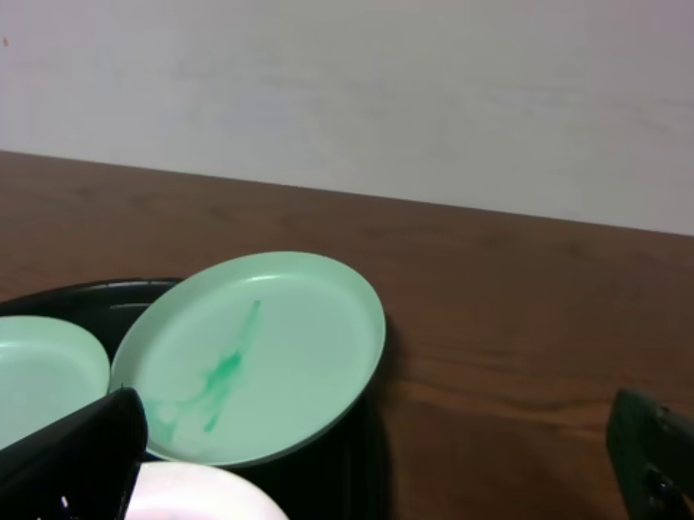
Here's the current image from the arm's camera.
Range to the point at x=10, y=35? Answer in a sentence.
Relative to the camera, the point at x=10, y=35 sits at a depth of 66.5 cm.
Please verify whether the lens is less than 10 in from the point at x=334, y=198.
no
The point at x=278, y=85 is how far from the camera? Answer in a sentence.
Seen from the camera, the point at x=278, y=85 lies at a depth of 58.6 cm.
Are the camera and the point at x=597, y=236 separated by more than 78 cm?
no
